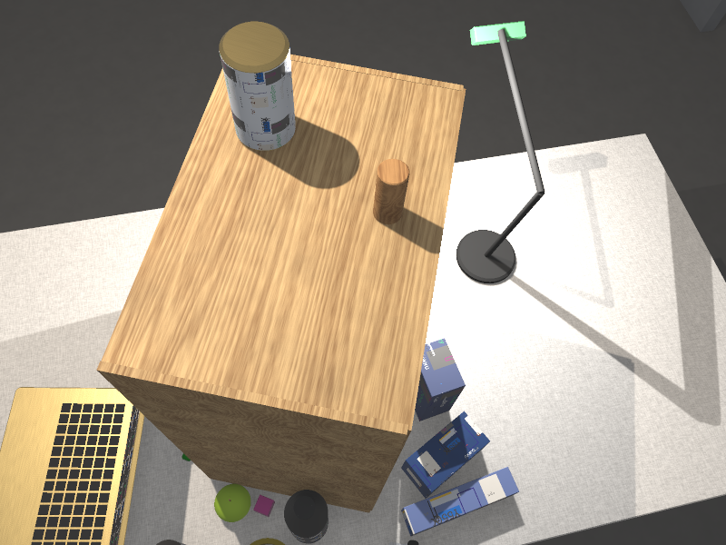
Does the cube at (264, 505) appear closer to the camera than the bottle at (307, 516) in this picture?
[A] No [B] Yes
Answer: A
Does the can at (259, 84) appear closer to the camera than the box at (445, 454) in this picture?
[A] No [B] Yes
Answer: B
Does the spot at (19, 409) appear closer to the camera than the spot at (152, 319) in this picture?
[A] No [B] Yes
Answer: A
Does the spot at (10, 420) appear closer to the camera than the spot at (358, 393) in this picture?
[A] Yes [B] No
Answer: B
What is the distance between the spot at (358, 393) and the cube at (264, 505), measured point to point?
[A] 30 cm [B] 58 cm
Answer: B
